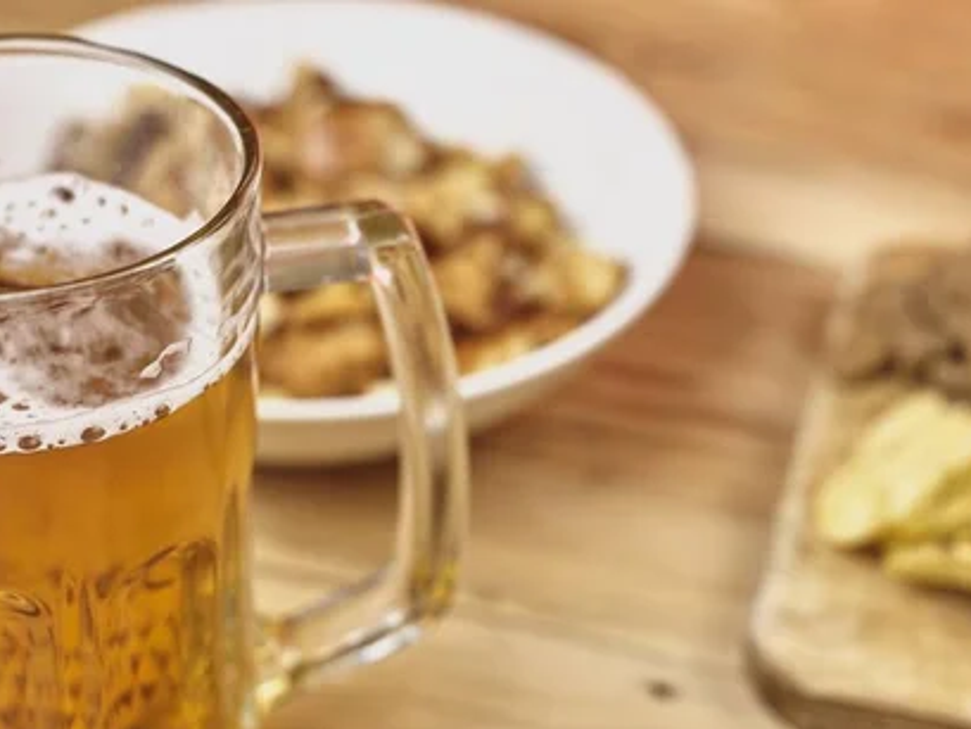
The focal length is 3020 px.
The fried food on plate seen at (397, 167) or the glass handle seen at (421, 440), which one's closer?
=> the glass handle
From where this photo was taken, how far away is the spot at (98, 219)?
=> 0.527m
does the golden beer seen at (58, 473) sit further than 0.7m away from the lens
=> no
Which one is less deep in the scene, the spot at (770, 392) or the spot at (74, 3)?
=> the spot at (770, 392)
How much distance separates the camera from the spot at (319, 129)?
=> 0.716m
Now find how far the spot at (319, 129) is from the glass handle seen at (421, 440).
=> 0.187m
